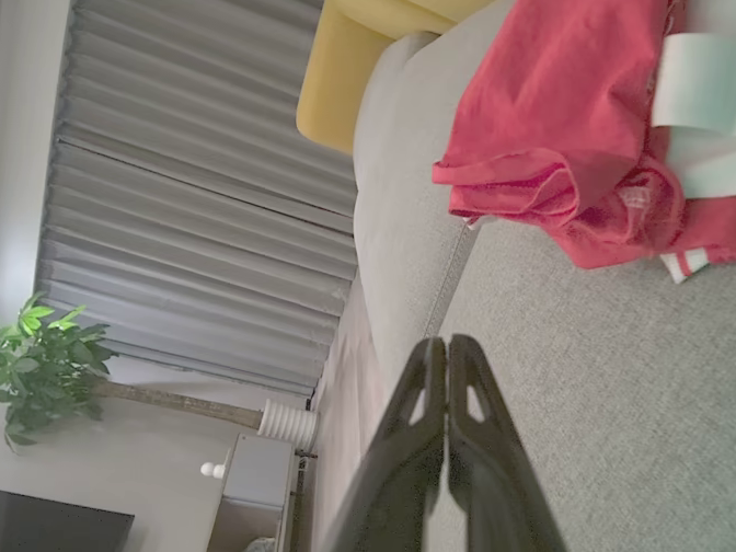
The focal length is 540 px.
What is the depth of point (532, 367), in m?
0.248
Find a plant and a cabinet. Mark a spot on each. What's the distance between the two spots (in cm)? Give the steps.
Plant: pixel (34, 366), depth ≈ 287.3 cm
Cabinet: pixel (242, 530), depth ≈ 276.4 cm
Difference across the image ≈ 144.2 cm
Depth difference = 287.3 - 276.4 = 10.9 cm
Total distance = √(difference across the image² + depth difference²) = √(144.2² + 10.9²) = 144.6 cm
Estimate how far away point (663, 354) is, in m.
0.176
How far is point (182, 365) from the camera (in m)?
3.987
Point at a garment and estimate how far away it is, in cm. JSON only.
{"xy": [616, 91], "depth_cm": 16.6}
